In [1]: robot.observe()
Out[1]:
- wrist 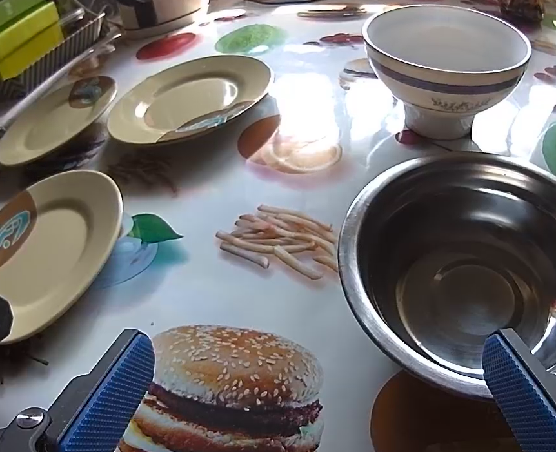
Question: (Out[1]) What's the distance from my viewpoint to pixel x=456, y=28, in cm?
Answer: 24.4 centimeters.

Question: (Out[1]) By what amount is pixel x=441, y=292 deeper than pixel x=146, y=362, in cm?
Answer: 6.5 centimeters, approximately.

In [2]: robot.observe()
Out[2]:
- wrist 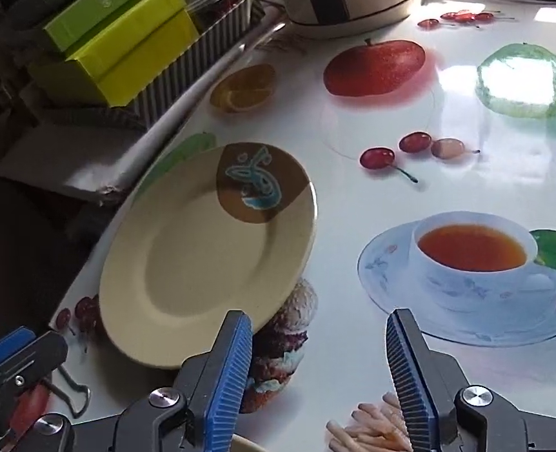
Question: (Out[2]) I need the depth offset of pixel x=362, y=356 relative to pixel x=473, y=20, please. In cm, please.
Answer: Around -11.5 centimeters, I think.

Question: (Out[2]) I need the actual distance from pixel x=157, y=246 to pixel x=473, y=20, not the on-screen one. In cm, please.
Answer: That's roughly 30.9 centimeters.

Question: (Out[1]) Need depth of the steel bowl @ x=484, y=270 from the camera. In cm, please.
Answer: 17.4 centimeters.

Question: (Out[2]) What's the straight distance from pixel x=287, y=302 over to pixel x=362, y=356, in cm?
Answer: 4.8 centimeters

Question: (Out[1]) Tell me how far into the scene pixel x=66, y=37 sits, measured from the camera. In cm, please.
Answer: Somewhere near 57.1 centimeters.

